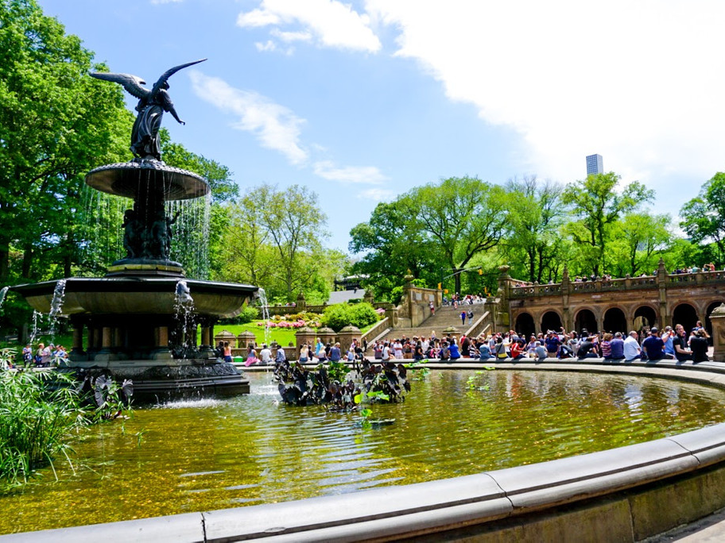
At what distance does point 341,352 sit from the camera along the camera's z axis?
3136 cm

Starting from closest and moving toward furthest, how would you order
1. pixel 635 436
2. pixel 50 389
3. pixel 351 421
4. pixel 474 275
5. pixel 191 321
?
pixel 635 436 → pixel 351 421 → pixel 50 389 → pixel 191 321 → pixel 474 275

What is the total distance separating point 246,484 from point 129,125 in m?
34.0

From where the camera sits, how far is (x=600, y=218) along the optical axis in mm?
57290

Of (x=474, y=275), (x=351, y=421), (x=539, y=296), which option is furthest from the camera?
(x=474, y=275)

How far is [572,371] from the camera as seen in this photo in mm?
16052

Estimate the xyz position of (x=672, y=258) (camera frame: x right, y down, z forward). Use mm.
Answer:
(31666, -1340, 59201)

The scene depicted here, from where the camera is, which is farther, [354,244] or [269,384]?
[354,244]

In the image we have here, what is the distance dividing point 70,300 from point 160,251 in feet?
8.98

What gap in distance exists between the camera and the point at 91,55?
32393mm

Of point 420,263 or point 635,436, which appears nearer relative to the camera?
point 635,436

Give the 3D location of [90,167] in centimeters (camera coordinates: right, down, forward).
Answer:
(-1319, -503, 2892)

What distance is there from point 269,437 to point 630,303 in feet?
141

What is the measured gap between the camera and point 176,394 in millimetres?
11235

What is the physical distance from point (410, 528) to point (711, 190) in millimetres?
69433

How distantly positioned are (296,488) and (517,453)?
7.61 ft

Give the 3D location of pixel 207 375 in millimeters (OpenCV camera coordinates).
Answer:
(-3153, 2135, 12108)

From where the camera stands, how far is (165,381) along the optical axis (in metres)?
11.3

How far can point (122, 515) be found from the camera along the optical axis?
416 centimetres

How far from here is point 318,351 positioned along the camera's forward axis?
85.1 ft

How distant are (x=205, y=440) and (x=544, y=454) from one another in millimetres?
3942

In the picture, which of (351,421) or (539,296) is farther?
(539,296)

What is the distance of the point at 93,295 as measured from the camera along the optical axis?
36.5 ft
